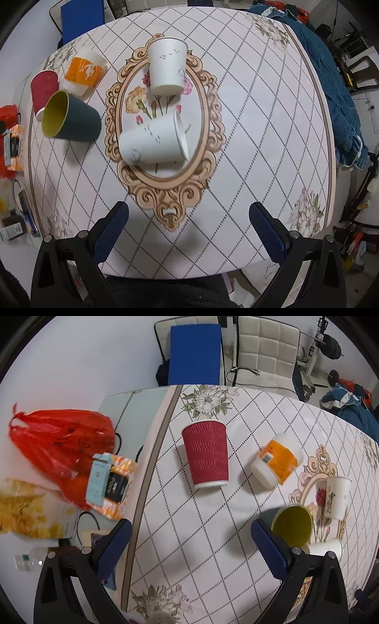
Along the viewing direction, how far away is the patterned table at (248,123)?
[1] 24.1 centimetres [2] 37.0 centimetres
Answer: 1
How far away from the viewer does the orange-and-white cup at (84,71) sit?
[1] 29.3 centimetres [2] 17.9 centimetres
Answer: 2
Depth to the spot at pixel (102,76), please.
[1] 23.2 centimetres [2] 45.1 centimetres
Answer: 1
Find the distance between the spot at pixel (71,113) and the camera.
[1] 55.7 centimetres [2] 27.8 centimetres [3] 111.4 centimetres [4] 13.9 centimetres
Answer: 4
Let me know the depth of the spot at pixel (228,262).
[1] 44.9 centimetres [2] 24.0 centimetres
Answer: 2
